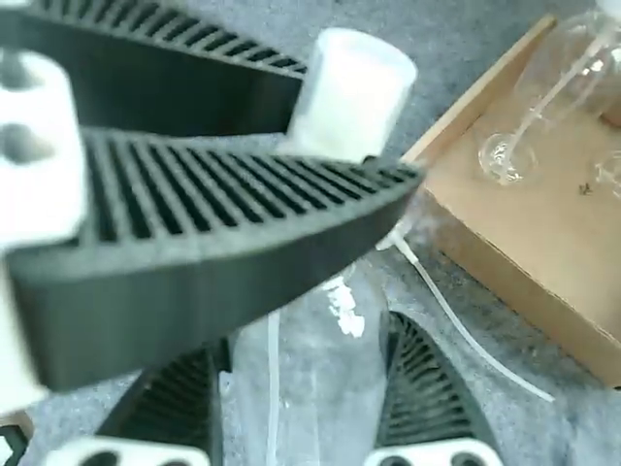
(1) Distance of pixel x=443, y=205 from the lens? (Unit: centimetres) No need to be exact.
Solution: The depth is 21 cm.
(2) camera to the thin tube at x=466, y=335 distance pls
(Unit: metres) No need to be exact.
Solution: Around 0.22 m.
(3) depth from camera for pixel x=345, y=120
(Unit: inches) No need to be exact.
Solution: I'd estimate 4 in.
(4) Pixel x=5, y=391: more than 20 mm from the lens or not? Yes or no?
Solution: Yes
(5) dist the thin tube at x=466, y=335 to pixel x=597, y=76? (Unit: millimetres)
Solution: Looks like 130 mm.
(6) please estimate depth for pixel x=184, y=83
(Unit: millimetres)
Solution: 90 mm or so.
